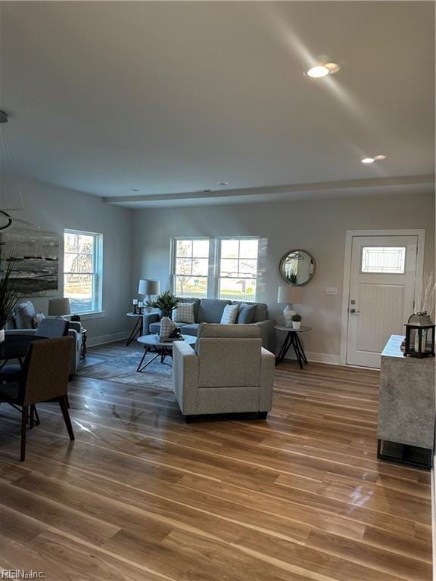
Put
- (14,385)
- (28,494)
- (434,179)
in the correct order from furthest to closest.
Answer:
(434,179), (14,385), (28,494)

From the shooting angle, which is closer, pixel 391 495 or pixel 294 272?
pixel 391 495

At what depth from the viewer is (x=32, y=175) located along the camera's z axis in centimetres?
536

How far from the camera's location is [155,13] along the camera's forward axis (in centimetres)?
188

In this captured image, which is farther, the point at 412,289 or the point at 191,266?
the point at 191,266

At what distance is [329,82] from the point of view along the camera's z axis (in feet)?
8.22

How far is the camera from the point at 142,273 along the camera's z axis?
779 centimetres

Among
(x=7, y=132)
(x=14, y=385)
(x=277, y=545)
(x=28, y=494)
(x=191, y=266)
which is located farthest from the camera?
(x=191, y=266)

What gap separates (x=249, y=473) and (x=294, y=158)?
10.7ft

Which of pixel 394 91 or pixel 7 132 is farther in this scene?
pixel 7 132

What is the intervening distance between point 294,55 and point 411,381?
242 centimetres

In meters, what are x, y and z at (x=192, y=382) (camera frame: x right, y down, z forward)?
(-0.24, 0.87, 3.55)

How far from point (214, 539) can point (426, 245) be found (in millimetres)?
4954

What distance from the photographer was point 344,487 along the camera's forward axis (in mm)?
2572

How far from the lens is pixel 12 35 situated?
212 centimetres

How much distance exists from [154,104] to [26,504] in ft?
9.59

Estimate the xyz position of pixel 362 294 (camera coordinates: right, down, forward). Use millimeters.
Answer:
(2253, 65, 5840)

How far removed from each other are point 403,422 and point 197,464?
161cm

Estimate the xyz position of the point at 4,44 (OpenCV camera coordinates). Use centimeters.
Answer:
(-125, -145, 220)

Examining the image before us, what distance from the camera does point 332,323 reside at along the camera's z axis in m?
6.07

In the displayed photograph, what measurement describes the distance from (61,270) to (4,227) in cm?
263

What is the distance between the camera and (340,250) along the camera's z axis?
5.98 m

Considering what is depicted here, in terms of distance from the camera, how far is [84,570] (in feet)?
5.90
